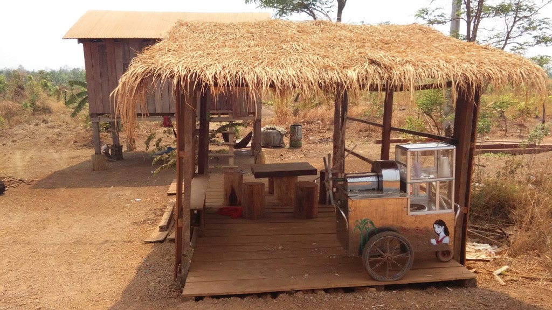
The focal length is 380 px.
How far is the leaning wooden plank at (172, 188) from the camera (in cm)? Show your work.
Edges: (173, 179), (173, 195)
Physical size ≈ 33.8 cm
Apparent size = 195 - 179 = 16 px
Distance = focal length * physical size / apparent size = 380 * 33.8 / 16 = 802.7 cm
